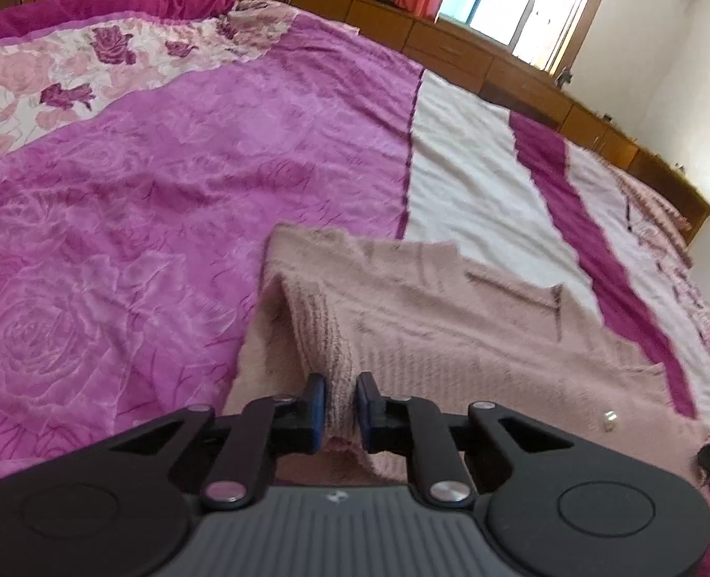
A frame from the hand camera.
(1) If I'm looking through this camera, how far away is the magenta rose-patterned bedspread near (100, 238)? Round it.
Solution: Around 0.24 m.
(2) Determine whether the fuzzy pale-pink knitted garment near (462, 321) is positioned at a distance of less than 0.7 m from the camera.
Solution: Yes.
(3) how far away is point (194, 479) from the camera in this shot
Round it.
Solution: Around 0.07 m.
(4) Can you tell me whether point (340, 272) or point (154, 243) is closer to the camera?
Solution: Point (154, 243).
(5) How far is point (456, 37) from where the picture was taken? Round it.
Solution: Around 1.91 m.
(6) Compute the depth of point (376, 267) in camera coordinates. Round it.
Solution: Around 0.33 m.
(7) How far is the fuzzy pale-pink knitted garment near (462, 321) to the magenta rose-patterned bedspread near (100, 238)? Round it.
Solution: Around 0.29 m.
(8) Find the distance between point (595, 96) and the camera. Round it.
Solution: Around 2.27 m.
